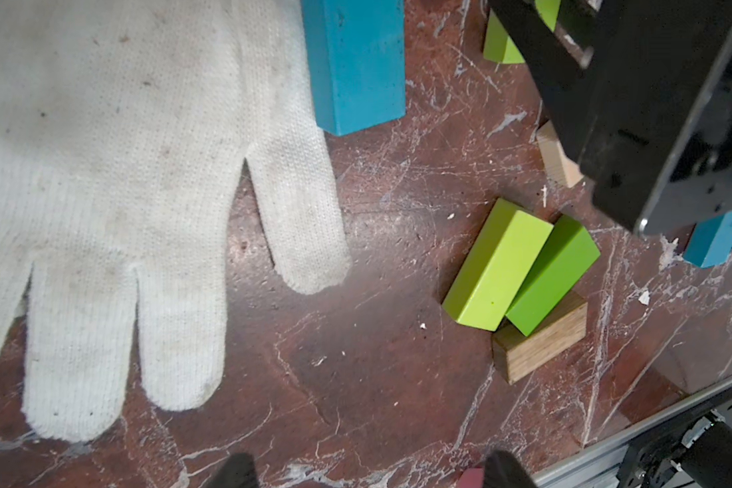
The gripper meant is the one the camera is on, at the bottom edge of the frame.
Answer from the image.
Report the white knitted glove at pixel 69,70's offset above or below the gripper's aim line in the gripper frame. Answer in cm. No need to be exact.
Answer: Shift 7 cm up.
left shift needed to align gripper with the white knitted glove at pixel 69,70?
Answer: Yes.
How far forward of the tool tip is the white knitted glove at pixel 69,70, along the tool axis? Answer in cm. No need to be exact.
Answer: Still 6 cm.
